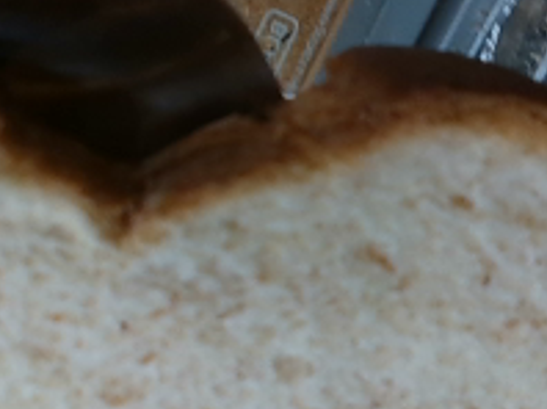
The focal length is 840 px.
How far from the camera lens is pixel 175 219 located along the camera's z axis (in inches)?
3.07

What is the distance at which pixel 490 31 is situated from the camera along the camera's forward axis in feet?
0.799

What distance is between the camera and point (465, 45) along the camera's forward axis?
0.245 meters

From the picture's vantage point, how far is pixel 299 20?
1.056 ft

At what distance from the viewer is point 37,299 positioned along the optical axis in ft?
0.259
